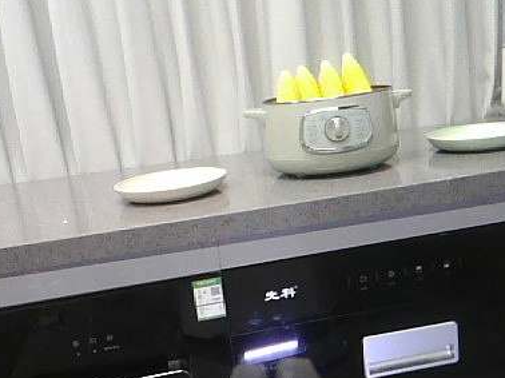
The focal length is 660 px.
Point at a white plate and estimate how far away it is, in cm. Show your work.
Location: (138, 189)
Edges: (120, 192), (223, 178)
Apparent span = √((223 - 120)² + (192 - 178)²) = 104 px
Physical span ≈ 17.4 cm
Depth = focal length · physical span / apparent span = 660 · 17.4 / 104 = 110.4 cm
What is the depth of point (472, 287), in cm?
110.0
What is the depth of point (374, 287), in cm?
106.9
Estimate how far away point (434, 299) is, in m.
1.093
